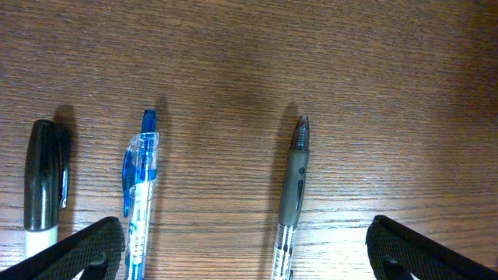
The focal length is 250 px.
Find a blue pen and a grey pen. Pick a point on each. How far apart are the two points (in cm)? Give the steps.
Blue pen: at (140, 187), depth ≈ 11.8 cm
Grey pen: at (294, 187), depth ≈ 12.6 cm
Difference across the image ≈ 7.4 cm
Depth difference = 12.6 - 11.8 = 0.8 cm
Distance = sqrt(difference across the image^2 + depth difference^2) = sqrt(7.4^2 + 0.8^2) = 7.4 cm
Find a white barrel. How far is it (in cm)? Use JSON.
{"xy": [41, 241], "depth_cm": 11.7}
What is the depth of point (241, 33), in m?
0.12
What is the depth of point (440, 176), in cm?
14.7
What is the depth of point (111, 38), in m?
0.12
